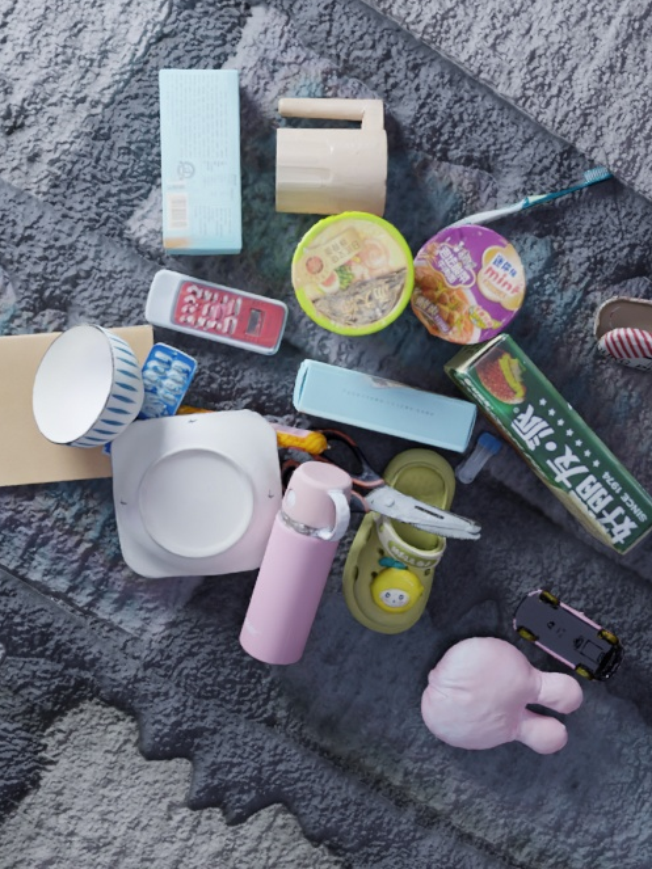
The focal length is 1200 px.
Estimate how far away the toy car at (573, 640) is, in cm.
124.6
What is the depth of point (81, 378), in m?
1.102
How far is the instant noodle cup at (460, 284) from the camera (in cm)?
117.0
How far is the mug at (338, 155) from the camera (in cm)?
116.2
